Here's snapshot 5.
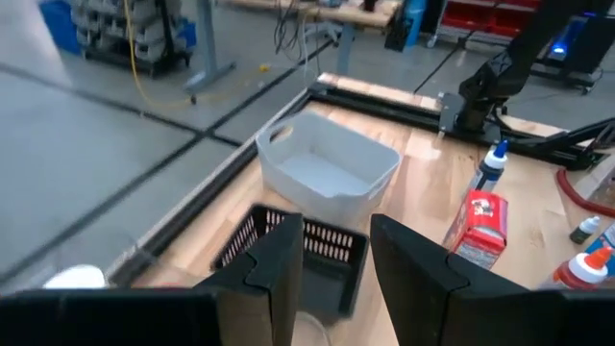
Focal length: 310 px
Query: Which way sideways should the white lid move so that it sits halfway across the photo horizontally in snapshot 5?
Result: right
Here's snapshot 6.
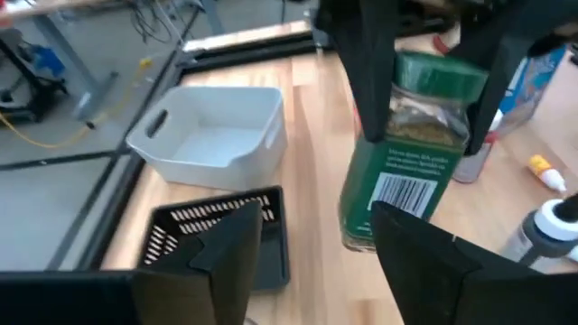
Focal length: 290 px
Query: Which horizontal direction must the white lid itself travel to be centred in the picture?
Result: left
